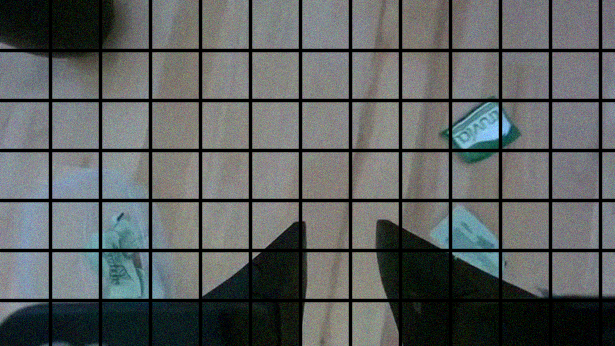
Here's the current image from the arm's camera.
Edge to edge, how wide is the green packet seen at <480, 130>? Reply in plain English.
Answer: Best guess: 50 mm.
